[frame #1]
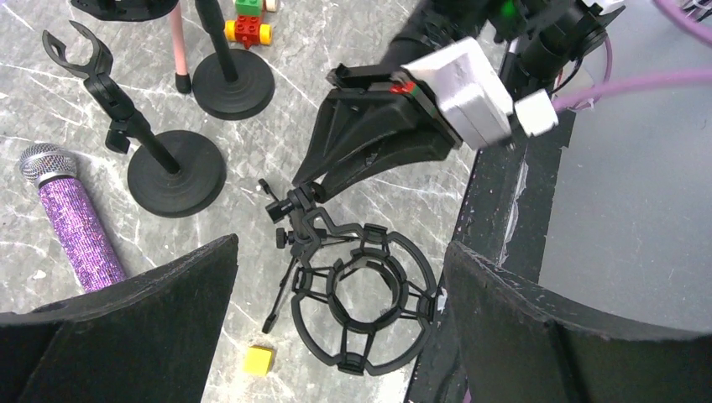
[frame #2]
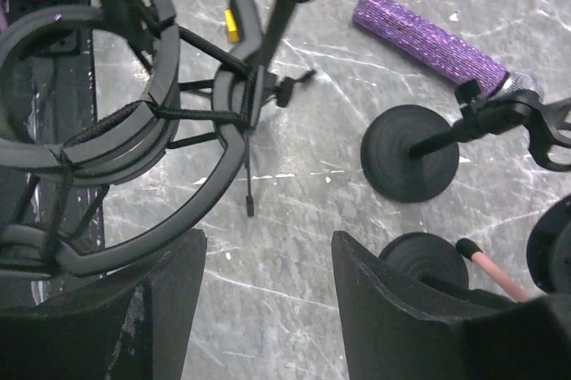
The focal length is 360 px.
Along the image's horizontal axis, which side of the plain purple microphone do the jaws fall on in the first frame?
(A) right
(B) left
(A) right
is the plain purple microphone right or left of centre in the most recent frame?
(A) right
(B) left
(A) right
